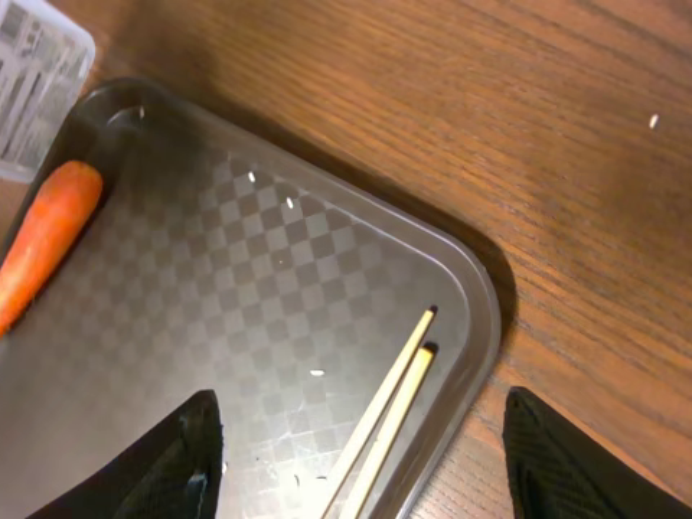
range to pixel (433,228)	22.6cm
viewer distance to pixel (525,384)	22.1cm
estimated depth of pixel (508,129)	23.6cm
estimated depth of pixel (136,120)	31.0cm
estimated depth of pixel (46,427)	30.6cm
distance camera to pixel (597,33)	22.6cm
pixel (46,427) ↔ pixel (597,33) distance	39.4cm
distance from pixel (433,228) to pixel (508,129)	6.7cm
